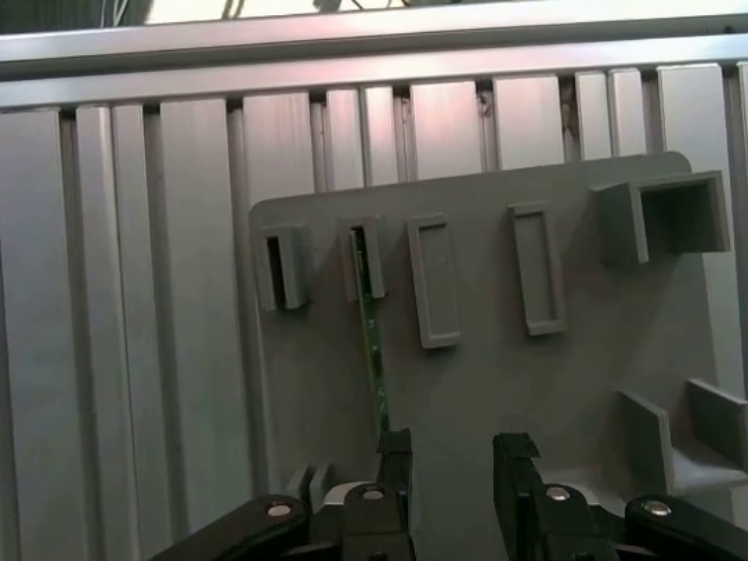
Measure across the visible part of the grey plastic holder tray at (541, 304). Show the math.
Physical size ≈ 20.5 cm
Opposite edges: (271, 396), (711, 342)
Size in pixels = √((711 - 271)² + (396 - 342)²) = 443 px
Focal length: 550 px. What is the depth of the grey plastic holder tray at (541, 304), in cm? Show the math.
Depth = focal length × physical size / size in pixels = 550 × 20.5 / 443 = 25.5 cm
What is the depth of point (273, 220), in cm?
24.9
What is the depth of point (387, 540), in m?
0.098
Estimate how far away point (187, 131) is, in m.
0.258
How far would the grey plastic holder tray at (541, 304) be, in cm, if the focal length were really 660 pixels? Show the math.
Depth = focal length × physical size / size in pixels = 660 × 20.5 / 443 = 30.5 cm
